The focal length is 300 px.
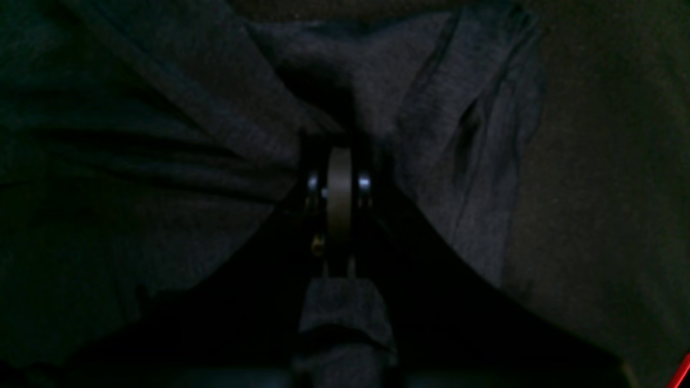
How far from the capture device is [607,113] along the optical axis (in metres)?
0.12

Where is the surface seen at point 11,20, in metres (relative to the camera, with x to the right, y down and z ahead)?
(-0.103, -0.053, 0.088)

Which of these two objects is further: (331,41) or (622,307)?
(622,307)

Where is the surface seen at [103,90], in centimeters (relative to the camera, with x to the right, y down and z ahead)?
(-8.0, -3.4, 9.6)

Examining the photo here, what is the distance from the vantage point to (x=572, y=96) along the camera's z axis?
11.5cm

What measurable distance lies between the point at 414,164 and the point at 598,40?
84 mm

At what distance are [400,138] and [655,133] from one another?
113mm

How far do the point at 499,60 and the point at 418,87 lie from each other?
32 mm

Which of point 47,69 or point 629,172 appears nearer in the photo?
point 47,69

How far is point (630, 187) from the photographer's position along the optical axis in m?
0.13

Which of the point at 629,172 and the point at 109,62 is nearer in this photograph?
the point at 109,62

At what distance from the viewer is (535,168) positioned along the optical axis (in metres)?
0.12

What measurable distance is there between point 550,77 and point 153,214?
158 millimetres

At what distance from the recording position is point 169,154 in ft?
0.34

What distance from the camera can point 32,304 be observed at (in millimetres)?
116

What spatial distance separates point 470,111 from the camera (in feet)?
0.37

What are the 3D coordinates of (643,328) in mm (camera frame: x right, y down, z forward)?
(163, 74, 159)

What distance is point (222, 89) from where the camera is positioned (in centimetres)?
9.9

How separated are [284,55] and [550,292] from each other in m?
0.16

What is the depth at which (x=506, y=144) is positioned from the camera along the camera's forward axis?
11.8 cm
